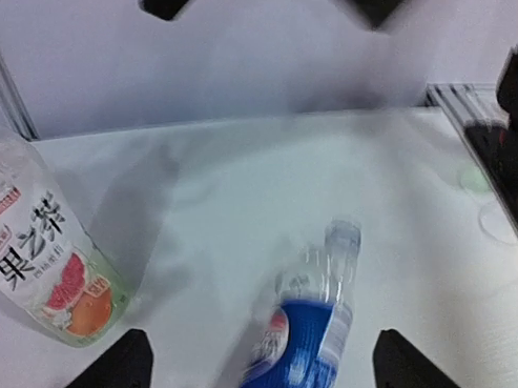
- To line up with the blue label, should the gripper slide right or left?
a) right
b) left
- a)
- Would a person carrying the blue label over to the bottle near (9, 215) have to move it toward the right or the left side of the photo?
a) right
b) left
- b)
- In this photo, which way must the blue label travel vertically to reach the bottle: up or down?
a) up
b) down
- a)
